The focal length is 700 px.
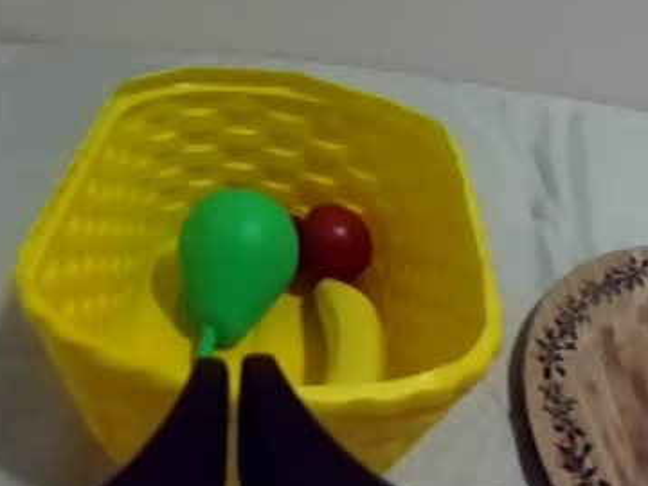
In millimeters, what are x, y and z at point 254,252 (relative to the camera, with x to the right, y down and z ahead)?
(-34, 5, 342)

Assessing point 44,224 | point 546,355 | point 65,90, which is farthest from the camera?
point 65,90

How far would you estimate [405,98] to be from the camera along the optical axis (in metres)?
0.63

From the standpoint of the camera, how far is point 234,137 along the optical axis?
404mm

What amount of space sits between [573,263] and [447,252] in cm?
17.3

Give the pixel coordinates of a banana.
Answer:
(342, 335)

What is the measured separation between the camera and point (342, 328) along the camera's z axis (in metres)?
0.35

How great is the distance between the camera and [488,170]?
544 mm

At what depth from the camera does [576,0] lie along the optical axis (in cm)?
62.3

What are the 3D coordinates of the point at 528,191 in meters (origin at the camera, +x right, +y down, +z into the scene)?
(0.160, -0.039, 0.526)

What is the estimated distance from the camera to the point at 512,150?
0.57 metres

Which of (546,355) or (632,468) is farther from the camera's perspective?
(546,355)

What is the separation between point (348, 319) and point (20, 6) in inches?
19.15

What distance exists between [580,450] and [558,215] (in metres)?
0.22

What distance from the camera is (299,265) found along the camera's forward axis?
406mm

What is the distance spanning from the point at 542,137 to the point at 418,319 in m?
0.33

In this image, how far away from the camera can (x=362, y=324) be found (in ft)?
1.18

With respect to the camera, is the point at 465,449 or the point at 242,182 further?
the point at 242,182
